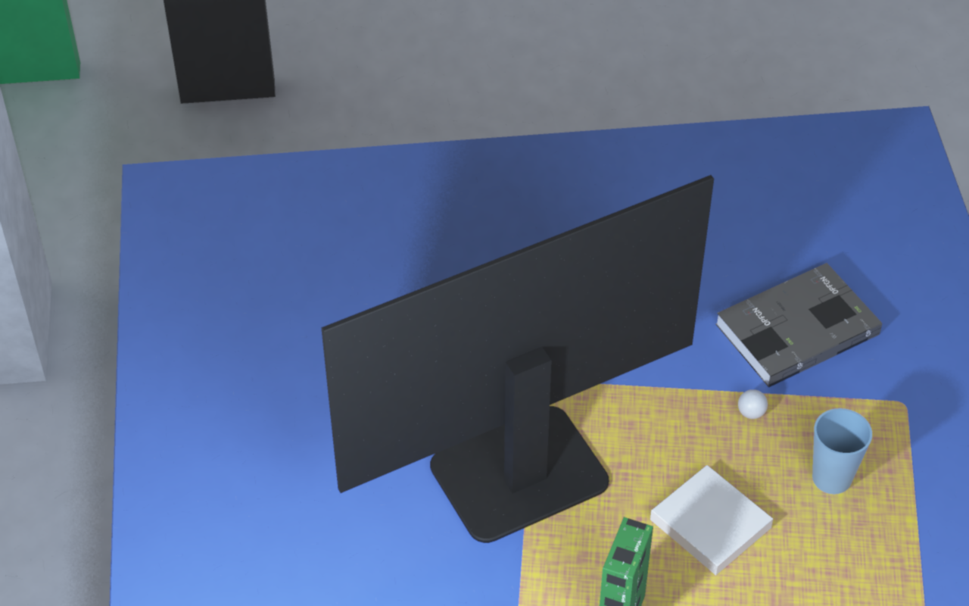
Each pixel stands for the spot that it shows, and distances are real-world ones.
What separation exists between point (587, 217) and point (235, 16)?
1.396 meters

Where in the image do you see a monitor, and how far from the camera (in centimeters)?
[515,361], 249.7 centimeters

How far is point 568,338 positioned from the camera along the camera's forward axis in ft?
8.301

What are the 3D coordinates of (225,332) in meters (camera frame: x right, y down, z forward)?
(-0.395, 0.044, 2.894)

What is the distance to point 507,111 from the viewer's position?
4.315 m

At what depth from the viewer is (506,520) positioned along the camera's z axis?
265.9cm

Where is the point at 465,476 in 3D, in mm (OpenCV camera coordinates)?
(-26, 247, 2707)

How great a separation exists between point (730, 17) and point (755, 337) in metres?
1.833

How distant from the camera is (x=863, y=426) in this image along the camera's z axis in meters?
2.650

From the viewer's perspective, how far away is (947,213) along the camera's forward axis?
120.12 inches

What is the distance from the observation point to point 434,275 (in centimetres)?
296.8

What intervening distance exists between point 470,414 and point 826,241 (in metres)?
0.770

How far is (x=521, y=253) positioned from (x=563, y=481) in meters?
0.475

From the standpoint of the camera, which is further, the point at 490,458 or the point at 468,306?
the point at 490,458

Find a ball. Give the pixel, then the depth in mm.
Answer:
[752,404], 2755 mm

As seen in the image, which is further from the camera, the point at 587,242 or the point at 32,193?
the point at 32,193

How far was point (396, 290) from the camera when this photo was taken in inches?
116.04

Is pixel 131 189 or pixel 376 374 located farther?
pixel 131 189

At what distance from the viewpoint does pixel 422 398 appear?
2.466 m
